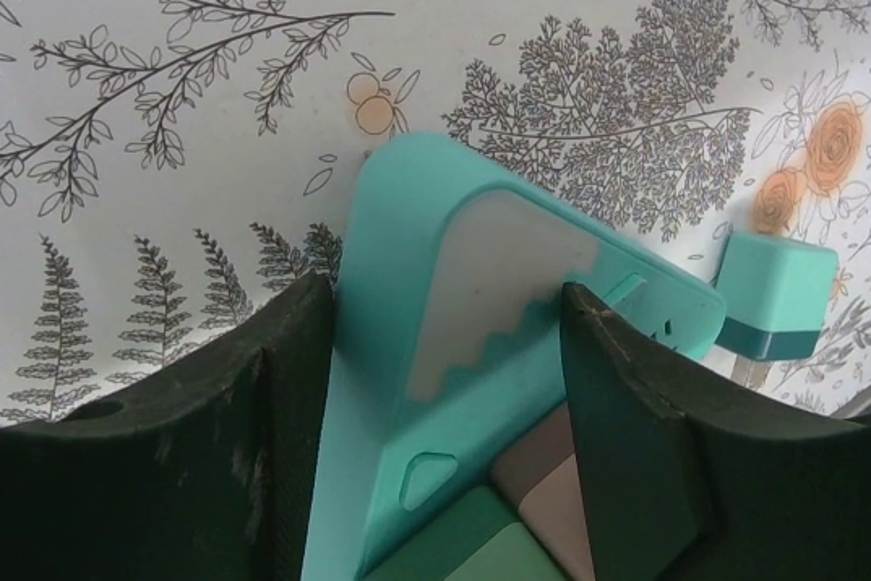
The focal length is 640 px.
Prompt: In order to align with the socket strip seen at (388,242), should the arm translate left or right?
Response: Left!

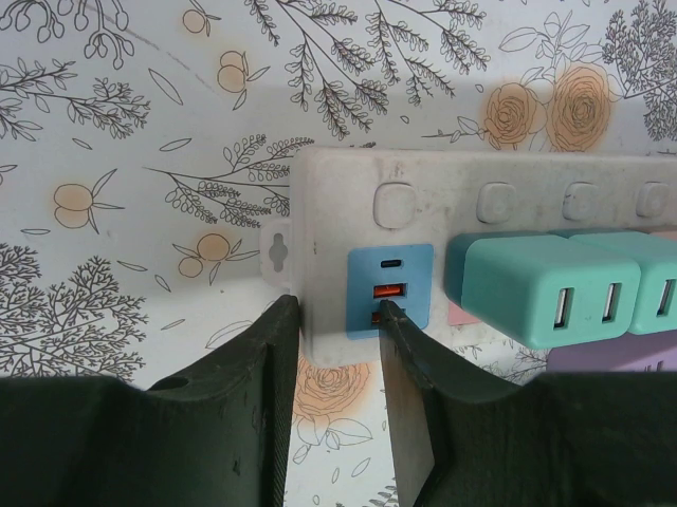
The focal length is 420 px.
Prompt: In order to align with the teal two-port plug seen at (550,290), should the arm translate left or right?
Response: Right!

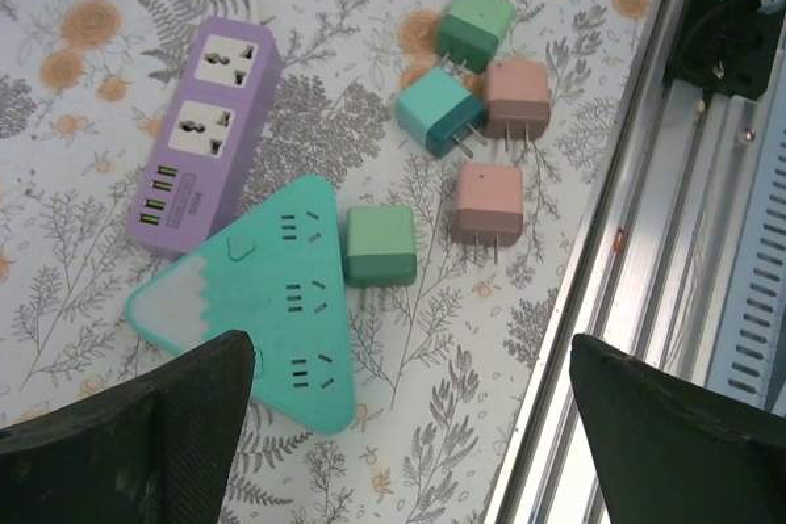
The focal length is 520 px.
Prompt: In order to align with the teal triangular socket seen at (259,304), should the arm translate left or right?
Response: Left!

